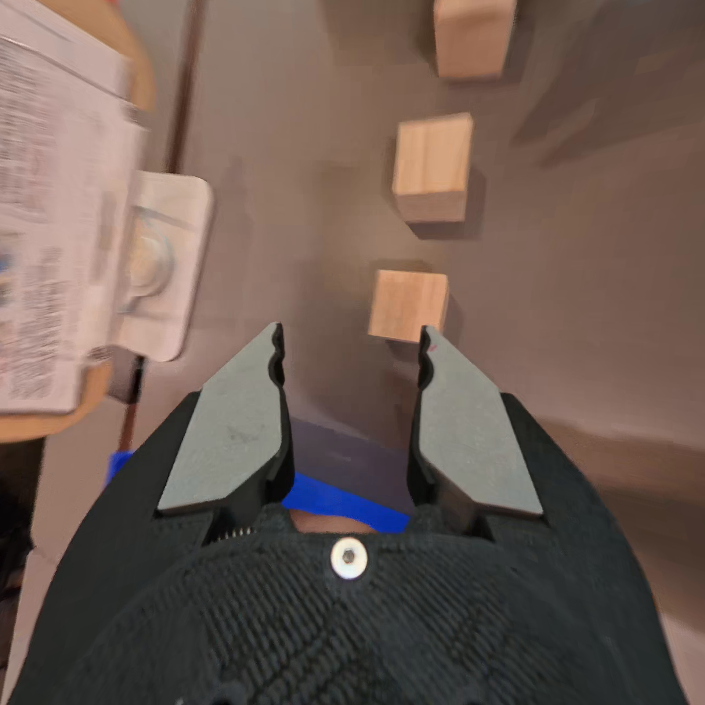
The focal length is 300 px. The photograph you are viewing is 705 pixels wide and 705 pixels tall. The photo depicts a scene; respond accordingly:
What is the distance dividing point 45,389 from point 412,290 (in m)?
0.295

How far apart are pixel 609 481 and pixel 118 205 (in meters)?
0.428

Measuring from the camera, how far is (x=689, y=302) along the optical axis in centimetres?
20.5

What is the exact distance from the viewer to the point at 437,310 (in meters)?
0.214

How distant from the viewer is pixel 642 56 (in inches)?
8.44

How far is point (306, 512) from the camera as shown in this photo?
10.78 inches

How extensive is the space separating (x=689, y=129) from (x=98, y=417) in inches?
26.42

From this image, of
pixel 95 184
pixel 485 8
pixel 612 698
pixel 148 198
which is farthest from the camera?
pixel 148 198

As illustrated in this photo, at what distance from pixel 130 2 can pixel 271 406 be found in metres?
0.632

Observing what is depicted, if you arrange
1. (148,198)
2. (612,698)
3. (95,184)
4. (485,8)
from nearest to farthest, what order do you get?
(612,698)
(485,8)
(95,184)
(148,198)

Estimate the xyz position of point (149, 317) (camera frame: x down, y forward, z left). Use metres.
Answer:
(-0.044, 0.376, 0.258)

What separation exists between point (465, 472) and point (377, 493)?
9.24 inches

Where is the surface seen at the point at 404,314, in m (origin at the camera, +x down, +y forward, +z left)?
(-0.029, 0.222, -0.039)

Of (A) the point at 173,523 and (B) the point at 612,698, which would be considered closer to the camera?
(B) the point at 612,698

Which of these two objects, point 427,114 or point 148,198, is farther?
point 148,198

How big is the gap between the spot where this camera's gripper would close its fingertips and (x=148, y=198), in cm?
38.9

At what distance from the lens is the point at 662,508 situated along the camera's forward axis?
20.8 centimetres

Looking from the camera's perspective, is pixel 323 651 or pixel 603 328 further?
pixel 603 328

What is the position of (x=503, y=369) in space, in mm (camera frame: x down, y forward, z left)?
(14, 244, -125)

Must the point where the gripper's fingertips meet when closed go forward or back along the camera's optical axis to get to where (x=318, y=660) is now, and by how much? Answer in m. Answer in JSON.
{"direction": "back", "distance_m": 0.113}

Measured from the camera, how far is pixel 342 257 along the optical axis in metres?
0.293

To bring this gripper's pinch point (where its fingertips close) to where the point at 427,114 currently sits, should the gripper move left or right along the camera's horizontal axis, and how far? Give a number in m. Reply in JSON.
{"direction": "right", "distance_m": 0.067}

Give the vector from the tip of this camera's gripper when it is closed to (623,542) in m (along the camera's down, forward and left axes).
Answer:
(0.050, -0.097, -0.051)

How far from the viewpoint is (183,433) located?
77 mm

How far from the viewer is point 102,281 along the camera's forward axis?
0.236 metres

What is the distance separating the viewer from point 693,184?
0.205 metres

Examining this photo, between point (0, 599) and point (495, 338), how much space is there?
3013 millimetres
